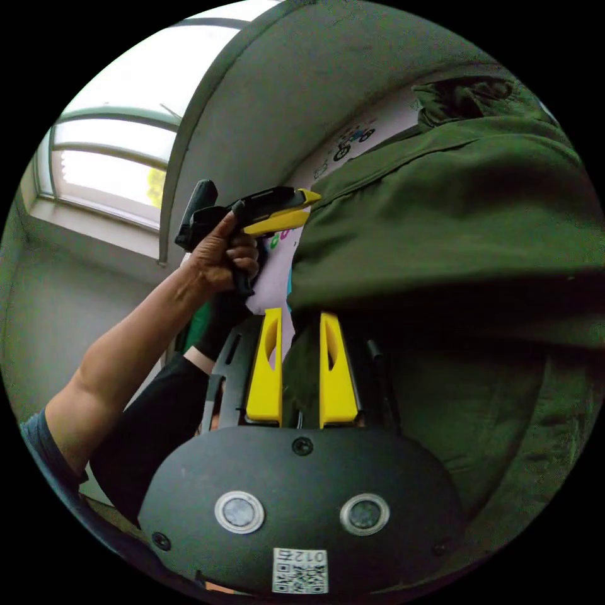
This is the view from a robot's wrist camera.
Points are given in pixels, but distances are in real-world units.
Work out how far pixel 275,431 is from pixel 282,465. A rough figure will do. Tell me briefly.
Roughly 1 centimetre.

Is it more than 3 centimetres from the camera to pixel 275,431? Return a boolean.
true

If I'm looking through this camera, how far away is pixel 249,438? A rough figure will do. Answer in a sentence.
It's 4 centimetres away.

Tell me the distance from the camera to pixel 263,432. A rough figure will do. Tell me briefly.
5 centimetres.

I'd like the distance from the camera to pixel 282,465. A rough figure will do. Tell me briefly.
Approximately 4 centimetres.

